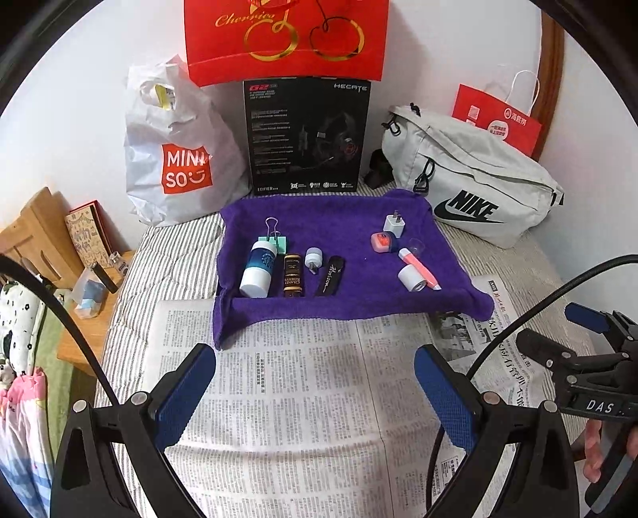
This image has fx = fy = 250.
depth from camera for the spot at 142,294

310 mm

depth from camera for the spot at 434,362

88 mm

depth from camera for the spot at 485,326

289 mm

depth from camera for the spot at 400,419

218 mm

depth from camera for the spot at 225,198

415 mm

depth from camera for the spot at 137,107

202 mm

